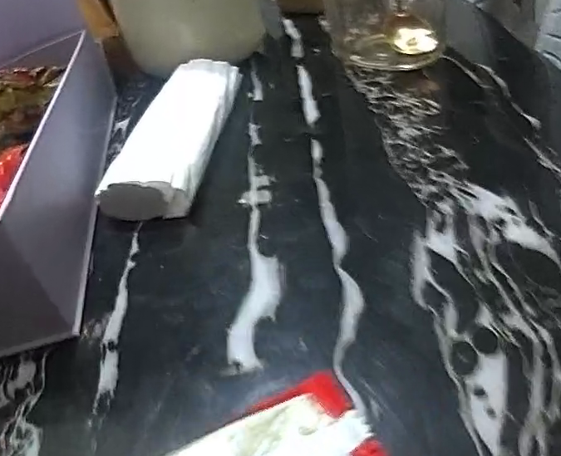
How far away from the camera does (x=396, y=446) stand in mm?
130

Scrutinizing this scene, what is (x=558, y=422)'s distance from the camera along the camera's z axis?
0.414 ft

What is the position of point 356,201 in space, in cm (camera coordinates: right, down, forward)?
(3.1, -1.2, 21.2)

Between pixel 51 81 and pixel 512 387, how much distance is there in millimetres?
292

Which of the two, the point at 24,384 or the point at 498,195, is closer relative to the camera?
the point at 24,384

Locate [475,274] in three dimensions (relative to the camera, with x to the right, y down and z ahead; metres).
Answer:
(0.069, 0.013, 0.173)

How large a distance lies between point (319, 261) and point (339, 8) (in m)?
0.19

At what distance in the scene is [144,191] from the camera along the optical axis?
0.22 m

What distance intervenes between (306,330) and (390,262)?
0.04m

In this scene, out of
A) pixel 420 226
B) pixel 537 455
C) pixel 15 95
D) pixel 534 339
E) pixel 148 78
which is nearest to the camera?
pixel 537 455

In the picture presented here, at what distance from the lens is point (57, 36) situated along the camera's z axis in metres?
0.31

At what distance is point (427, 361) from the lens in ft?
0.49

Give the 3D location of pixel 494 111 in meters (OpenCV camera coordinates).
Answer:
(0.115, -0.068, 0.258)

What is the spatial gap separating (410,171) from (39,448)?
186 millimetres

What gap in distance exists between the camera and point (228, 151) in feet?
0.85

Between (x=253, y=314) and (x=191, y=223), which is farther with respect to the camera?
(x=191, y=223)

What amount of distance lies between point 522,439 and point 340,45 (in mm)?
262

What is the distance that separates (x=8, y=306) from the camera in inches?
6.51

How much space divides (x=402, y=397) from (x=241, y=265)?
81 mm

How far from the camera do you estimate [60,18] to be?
1.003ft

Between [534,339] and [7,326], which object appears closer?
[534,339]

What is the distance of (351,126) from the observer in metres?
0.26

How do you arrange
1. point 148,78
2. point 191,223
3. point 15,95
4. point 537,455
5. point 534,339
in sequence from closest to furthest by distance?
point 537,455 < point 534,339 < point 191,223 < point 15,95 < point 148,78
